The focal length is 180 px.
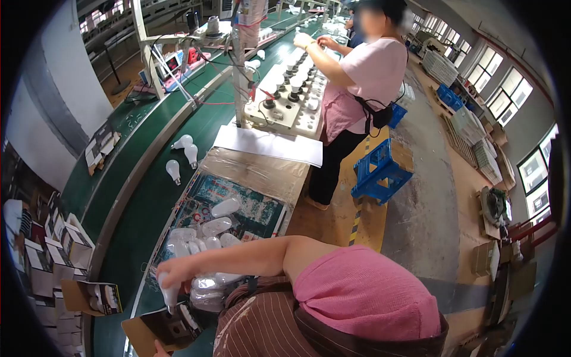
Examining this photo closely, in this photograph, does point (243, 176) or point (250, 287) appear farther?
point (243, 176)

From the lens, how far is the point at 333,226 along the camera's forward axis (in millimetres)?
1471

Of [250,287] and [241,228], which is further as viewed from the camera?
[241,228]

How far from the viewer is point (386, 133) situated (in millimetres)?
2134

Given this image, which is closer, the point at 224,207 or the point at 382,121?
the point at 224,207

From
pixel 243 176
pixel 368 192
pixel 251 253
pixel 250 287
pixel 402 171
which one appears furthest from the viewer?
pixel 368 192

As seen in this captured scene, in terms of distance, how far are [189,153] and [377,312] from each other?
2.538 ft

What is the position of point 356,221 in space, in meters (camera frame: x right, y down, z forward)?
(0.641, 0.353, 1.506)

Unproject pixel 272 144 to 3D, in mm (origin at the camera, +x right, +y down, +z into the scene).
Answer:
(-51, -164, 790)

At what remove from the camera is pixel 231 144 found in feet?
2.531

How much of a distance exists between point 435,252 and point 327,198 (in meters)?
1.556

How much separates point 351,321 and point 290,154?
699mm

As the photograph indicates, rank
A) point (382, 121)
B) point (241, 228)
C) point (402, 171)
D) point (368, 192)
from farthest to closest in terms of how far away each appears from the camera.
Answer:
point (368, 192), point (402, 171), point (382, 121), point (241, 228)

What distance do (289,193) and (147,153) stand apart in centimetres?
61.8

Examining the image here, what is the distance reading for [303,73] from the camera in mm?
812

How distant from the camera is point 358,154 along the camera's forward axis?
5.977ft

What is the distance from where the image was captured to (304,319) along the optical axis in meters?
0.159

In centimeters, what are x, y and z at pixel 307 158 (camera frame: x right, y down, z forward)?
(10.3, -10.2, 78.2)

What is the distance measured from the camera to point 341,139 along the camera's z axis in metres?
1.312

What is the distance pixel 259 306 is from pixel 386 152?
54.61 inches

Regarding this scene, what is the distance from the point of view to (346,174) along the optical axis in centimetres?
168.6

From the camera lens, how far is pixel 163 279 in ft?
0.941

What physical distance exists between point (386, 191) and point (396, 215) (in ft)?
1.150
